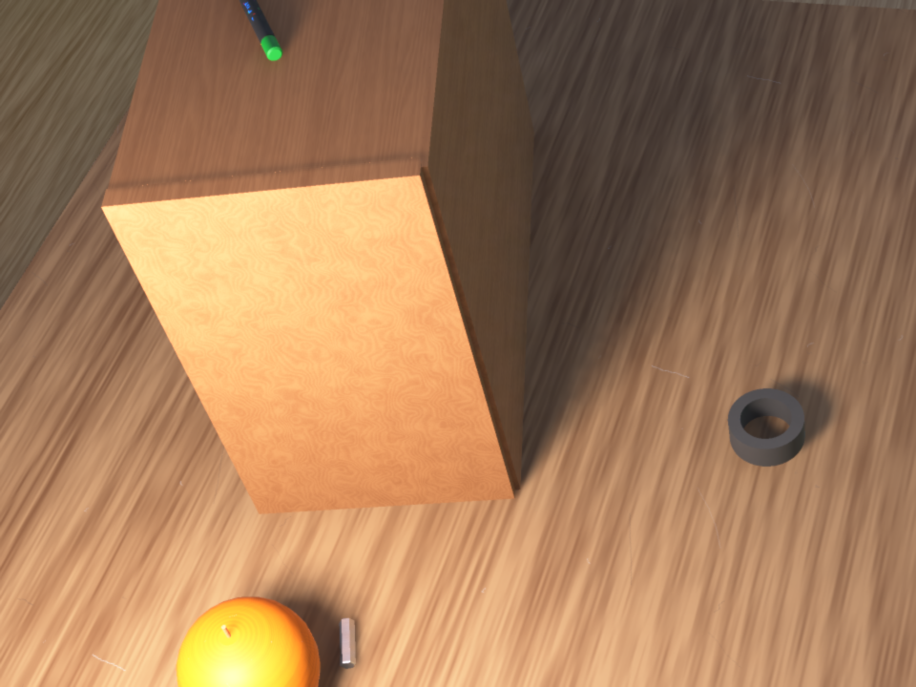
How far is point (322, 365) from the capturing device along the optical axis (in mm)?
943

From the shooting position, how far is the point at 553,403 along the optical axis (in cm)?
108.1

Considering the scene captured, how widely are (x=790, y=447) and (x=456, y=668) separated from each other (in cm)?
24.8

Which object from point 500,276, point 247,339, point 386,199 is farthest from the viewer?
point 500,276

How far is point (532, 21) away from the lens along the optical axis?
52.67 inches

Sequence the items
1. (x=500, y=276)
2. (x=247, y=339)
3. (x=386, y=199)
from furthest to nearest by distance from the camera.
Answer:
(x=500, y=276)
(x=247, y=339)
(x=386, y=199)

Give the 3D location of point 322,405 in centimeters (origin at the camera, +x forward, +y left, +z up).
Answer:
(97.3, 8.2, -3.8)

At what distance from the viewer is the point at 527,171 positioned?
1.195m

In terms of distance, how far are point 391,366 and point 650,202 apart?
0.322 m

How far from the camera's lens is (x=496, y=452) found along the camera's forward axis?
1.000 meters

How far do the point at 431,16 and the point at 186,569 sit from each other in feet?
1.305

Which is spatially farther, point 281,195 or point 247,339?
point 247,339

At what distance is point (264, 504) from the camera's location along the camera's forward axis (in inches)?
41.72

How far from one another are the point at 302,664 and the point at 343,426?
0.485 feet

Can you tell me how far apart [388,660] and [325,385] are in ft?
0.567

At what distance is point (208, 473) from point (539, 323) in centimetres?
25.0

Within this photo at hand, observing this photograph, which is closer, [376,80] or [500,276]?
[376,80]

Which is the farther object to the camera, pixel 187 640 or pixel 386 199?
pixel 187 640

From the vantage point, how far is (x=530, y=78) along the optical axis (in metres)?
1.293

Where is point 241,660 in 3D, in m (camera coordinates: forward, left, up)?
(0.912, 0.122, -0.179)

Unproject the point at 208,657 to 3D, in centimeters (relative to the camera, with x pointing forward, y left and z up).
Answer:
(91.7, 14.2, -17.8)

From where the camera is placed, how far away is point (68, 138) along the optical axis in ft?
7.835

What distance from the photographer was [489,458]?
100.5cm
